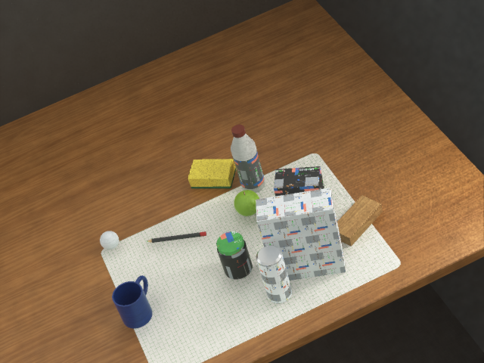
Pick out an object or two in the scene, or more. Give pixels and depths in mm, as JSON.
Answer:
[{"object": "mug", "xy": [133, 302], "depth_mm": 2012}, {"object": "pencil", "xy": [178, 237], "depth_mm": 2214}]

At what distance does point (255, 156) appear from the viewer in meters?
2.21

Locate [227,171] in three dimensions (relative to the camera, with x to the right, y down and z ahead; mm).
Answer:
(-35, -24, 2293)

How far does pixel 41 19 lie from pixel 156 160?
0.48 metres

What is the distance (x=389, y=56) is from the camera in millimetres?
2407

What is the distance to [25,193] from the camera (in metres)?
2.44

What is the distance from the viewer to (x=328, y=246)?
199.5 cm

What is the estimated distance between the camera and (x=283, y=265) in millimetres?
1966

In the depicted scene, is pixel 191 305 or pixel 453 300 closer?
pixel 191 305

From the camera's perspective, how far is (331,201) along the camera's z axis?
1.93m

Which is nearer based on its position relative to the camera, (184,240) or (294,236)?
(294,236)

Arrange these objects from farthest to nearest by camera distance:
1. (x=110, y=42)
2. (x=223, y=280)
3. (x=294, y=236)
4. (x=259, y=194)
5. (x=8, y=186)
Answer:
(x=110, y=42)
(x=8, y=186)
(x=259, y=194)
(x=223, y=280)
(x=294, y=236)

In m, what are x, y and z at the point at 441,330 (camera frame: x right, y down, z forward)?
(0.575, 0.429, 2.792)

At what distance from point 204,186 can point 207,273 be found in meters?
0.26

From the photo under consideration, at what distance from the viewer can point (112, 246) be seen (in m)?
2.22

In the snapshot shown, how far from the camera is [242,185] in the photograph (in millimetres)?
2273

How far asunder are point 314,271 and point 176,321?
31.1 cm

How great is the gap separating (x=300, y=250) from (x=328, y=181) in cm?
29.8
